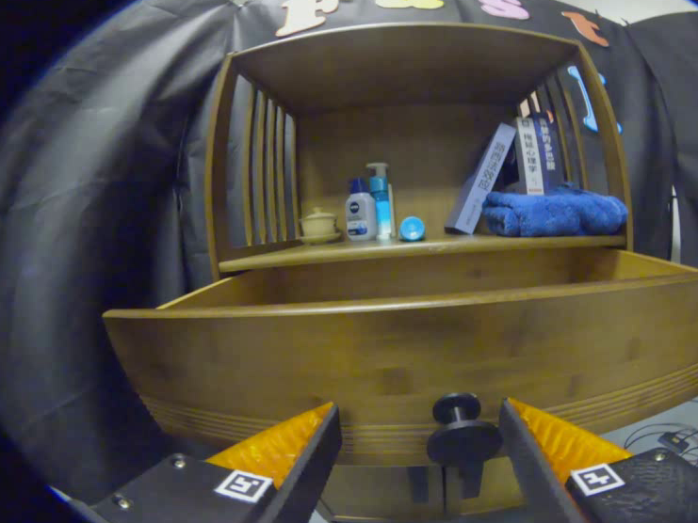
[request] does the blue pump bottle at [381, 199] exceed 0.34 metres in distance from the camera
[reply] Yes
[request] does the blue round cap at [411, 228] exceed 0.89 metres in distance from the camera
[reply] No
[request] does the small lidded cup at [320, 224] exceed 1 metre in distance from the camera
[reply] No
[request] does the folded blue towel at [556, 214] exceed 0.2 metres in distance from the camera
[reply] Yes
